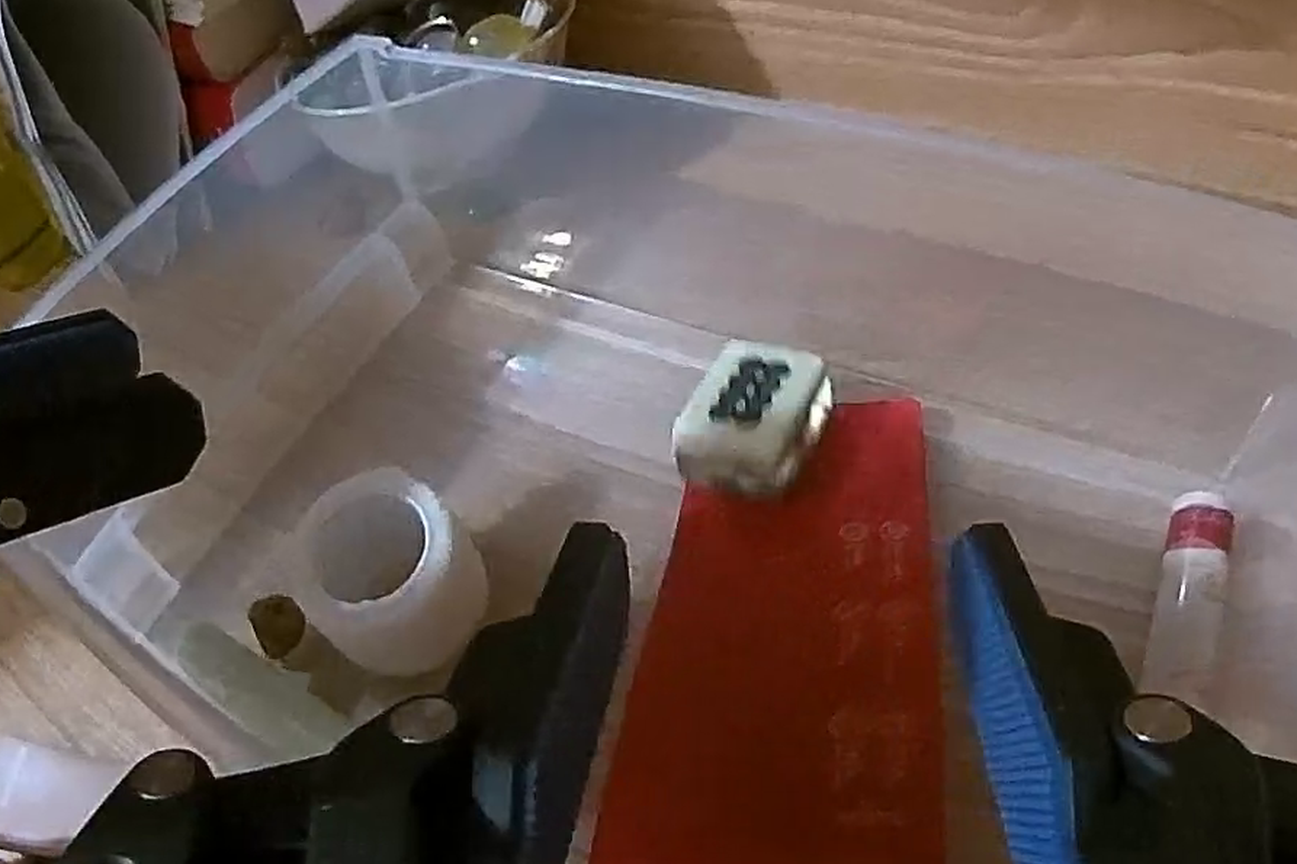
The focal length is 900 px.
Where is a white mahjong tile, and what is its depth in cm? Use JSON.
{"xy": [755, 416], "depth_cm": 19.8}
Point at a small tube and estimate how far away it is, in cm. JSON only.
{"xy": [1191, 572], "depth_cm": 16.7}
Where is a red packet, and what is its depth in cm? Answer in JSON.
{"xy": [799, 718], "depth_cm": 14.3}
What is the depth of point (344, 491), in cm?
17.3
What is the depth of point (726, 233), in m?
0.21
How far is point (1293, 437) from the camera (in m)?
0.16
